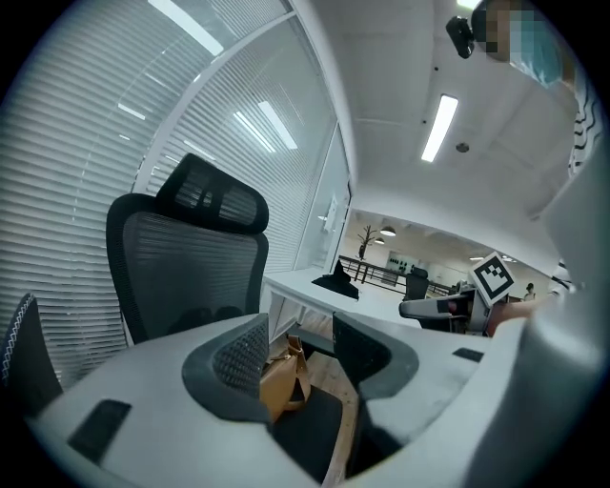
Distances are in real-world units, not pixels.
point-to-point distance the spot at pixel 310,116–the spot at pixel 264,275 - 45.6 inches
the spot at pixel 264,275 camera range - 33.4 inches
extra camera distance the spot at pixel 258,237 compared to the spot at pixel 300,359 - 7.8 inches
measured depth of the spot at pixel 423,197 - 108.6 inches
camera depth of the spot at pixel 416,278 - 88.8 inches
the spot at pixel 423,197 to the spot at pixel 416,278 dist - 76.9 inches
